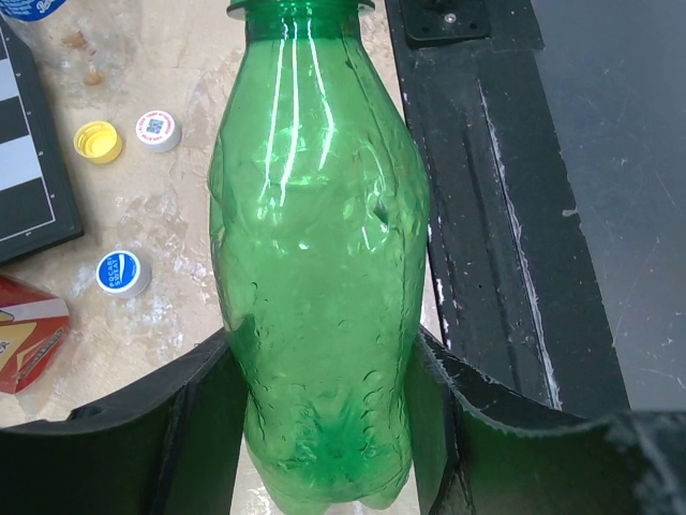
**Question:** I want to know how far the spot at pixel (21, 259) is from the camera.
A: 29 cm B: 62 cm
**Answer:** A

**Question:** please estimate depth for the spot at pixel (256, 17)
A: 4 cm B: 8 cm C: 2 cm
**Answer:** B

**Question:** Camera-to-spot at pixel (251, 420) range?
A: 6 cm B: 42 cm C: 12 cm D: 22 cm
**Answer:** C

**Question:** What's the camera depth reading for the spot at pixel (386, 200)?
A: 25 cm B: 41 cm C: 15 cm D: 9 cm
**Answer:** D

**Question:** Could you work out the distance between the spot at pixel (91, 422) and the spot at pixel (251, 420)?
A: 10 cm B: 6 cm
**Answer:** B

